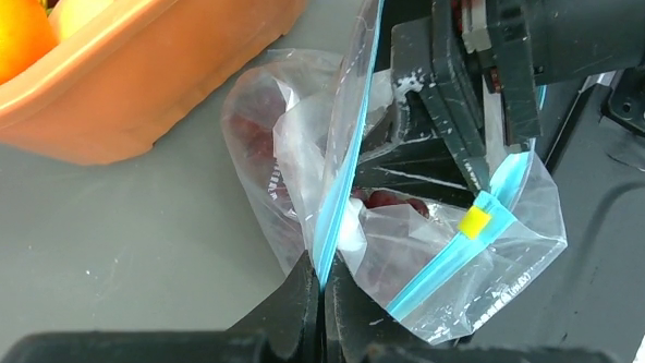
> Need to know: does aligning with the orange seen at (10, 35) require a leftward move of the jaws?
yep
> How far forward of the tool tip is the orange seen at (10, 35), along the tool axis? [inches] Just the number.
3.5
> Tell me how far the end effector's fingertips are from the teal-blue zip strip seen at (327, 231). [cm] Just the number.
2.7
